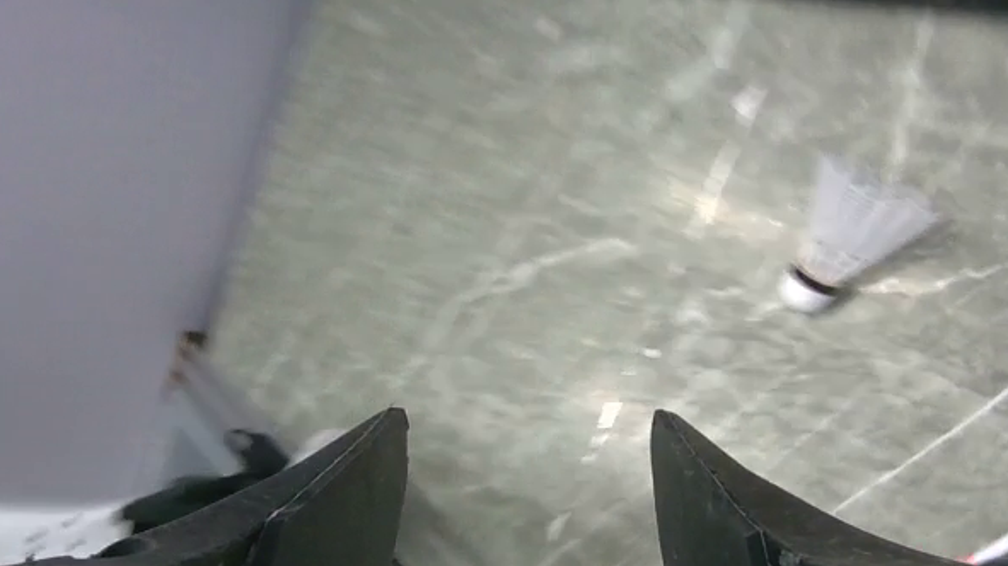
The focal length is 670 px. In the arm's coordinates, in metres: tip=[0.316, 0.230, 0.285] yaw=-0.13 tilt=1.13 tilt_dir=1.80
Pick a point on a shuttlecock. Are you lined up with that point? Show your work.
Shuttlecock: pixel (850, 232)
Spot straight below the gripper: (837, 431)
Gap right in the picture ≈ 0.014 m
Gap up in the picture ≈ 0.107 m
Picture right, in the arm's axes = (cos(yaw), sin(yaw)) = (cos(-0.13), sin(-0.13)) = (0.992, -0.130)
Picture up, in the arm's axes = (-sin(yaw), cos(yaw)) = (0.130, 0.992)
Move = gap right × picture right + gap up × picture up = 0.014 × (0.992, -0.130) + 0.107 × (0.130, 0.992) = (0.028, 0.104) m
Target = tip + move = (0.316, 0.230) + (0.028, 0.104) = (0.344, 0.334) m
Distance to move = √(0.028² + 0.104²) = 0.108 m
Lined up (within 0.02 m)? 0.108 ≥ 0.02, so no
